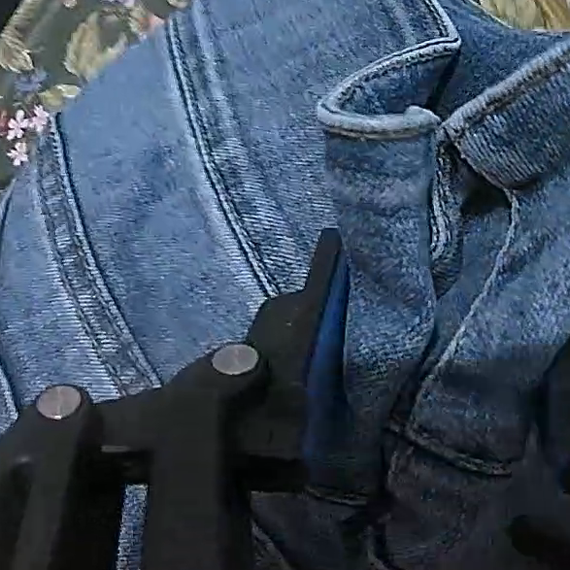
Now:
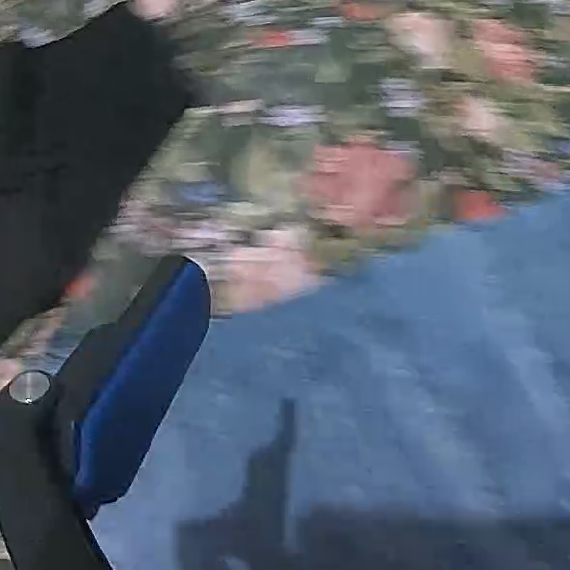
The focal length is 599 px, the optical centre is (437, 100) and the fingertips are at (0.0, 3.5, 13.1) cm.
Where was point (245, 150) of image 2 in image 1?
[75, 31]
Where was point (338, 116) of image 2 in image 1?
out of view
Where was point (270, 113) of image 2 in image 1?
out of view
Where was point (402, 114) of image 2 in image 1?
out of view
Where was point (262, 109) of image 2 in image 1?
out of view
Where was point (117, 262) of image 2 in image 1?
out of view
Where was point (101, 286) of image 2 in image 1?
out of view
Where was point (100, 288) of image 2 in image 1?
out of view
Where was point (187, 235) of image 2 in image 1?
[13, 126]
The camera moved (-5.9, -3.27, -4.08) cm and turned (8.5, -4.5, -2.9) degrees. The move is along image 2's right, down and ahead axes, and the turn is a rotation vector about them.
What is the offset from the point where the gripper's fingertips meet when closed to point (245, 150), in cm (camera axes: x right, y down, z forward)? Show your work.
Same point in image 1: (75, 31)
Lens distortion: too large to triangulate
Estimated depth ≈ 33.7 cm
Right of the camera ≈ -11.3 cm
Down from the camera ≈ 3.0 cm
From the fingertips = (right, down, depth) - fingertips = (-11.3, 3.0, 33.7) - (0.0, 3.5, 13.1) = (-11.3, -0.5, 20.6) cm
Is that point where the fingertips would close? no
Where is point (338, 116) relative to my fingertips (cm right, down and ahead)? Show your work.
Same point in image 1: out of view, so can't triangulate
Estimated depth ≈ 35.9 cm
Right of the camera = (x - centre x) * depth / focal length = (338 - 437) * 35.9 / 599 = -5.9 cm
Down from the camera = (y - centre y) * depth / focal length = (116 - 100) * 35.9 / 599 = 1.0 cm
From the fingertips = (right, down, depth) - fingertips = (-5.9, 1.0, 35.9) - (0.0, 3.5, 13.1) = (-5.9, -2.5, 22.8) cm
Is that point where the fingertips would close? no
